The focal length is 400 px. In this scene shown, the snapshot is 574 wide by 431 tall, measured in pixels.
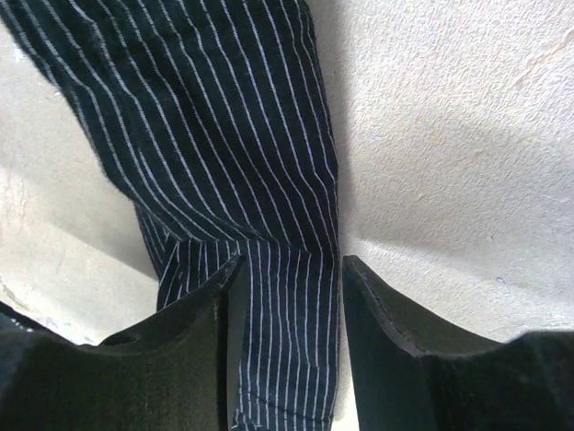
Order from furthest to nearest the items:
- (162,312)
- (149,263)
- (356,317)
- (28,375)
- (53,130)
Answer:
(149,263)
(53,130)
(356,317)
(162,312)
(28,375)

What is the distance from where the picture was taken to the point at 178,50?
12.8 cm

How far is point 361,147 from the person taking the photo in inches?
5.55

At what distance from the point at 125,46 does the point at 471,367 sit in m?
0.131

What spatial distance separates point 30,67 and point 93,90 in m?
0.077

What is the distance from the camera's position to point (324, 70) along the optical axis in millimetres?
132

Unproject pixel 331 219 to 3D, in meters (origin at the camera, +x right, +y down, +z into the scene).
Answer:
(0.017, 0.002, 0.156)

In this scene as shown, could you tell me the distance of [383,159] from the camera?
0.460ft

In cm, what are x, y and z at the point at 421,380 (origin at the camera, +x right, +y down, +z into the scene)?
(1.9, 2.3, 5.4)

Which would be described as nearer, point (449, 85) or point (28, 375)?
point (28, 375)

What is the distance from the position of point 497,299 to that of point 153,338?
132 mm

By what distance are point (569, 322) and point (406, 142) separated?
0.305 feet

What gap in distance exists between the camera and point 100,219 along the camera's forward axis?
220 mm

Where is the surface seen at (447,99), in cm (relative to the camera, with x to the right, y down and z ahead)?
(5.0, -3.6, 12.2)

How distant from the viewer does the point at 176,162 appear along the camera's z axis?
0.467 feet

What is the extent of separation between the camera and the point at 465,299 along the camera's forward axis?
15.7 cm

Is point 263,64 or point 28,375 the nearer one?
point 28,375

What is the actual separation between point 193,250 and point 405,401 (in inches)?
5.40

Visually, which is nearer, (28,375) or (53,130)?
(28,375)

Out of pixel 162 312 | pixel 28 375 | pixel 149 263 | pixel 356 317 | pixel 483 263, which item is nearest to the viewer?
pixel 28 375

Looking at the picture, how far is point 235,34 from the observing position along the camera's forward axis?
122mm

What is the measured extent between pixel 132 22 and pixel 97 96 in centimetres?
2.6

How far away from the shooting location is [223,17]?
0.397ft
